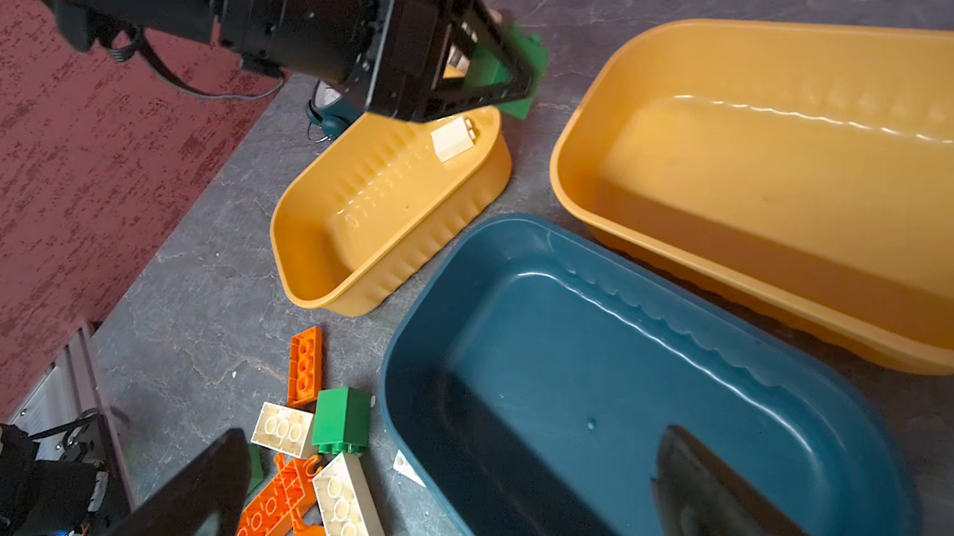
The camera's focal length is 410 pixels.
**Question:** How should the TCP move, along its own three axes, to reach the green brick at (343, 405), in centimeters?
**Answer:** 8.3 to the left / 18.2 down / 17.2 forward

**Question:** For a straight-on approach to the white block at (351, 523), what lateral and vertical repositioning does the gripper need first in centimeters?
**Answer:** 6.8 to the left / 22.2 down

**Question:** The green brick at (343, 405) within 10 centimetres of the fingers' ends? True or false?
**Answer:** False.

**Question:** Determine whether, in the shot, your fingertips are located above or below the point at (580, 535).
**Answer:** Above.

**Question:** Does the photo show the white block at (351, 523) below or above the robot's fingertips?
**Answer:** Below.

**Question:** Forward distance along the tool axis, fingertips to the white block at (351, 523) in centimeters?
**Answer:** 11.1

